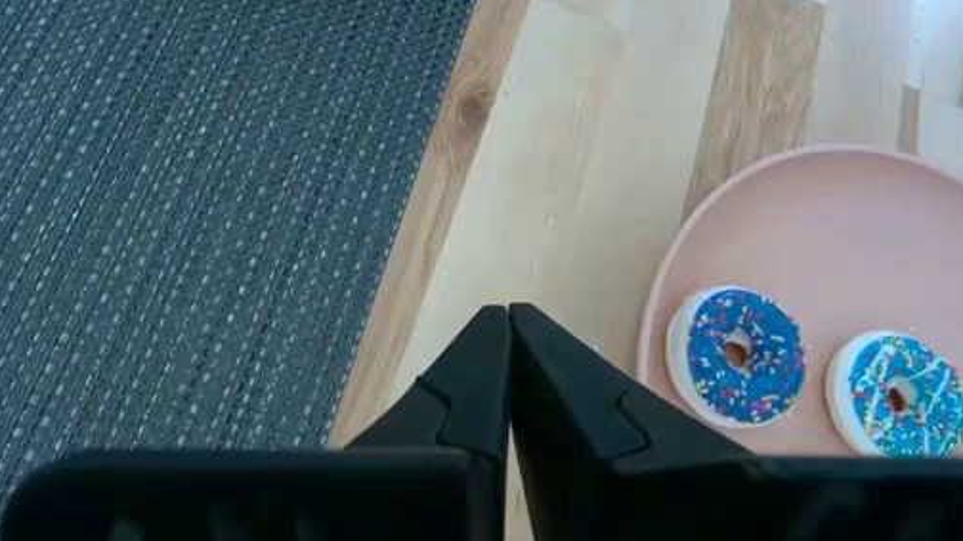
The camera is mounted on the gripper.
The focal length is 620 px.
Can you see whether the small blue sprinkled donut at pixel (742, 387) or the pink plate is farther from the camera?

the pink plate

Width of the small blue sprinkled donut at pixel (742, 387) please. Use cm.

4.9 cm

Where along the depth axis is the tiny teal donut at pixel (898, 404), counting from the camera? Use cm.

22.3 cm

